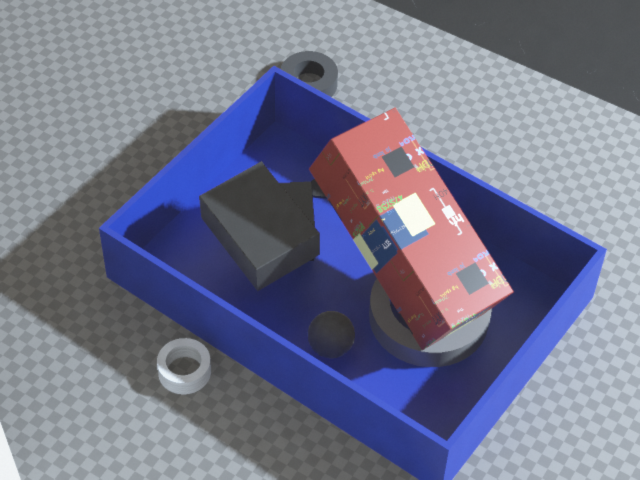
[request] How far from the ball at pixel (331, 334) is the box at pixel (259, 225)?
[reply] The direct distance between the box at pixel (259, 225) and the ball at pixel (331, 334) works out to 12 cm.
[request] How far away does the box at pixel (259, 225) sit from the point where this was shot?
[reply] From the viewpoint of this photo, the box at pixel (259, 225) is 130 cm away.
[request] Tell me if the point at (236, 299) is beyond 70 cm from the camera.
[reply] Yes.
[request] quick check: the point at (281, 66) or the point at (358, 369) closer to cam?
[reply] Between the point at (358, 369) and the point at (281, 66), the nearer to the camera turns out to be the point at (358, 369).
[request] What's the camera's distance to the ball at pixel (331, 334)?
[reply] From the viewpoint of this photo, the ball at pixel (331, 334) is 129 cm away.
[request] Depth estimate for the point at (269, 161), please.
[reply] From the lens, the point at (269, 161) is about 147 cm away.
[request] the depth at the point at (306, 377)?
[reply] By my estimate, the point at (306, 377) is 126 cm from the camera.
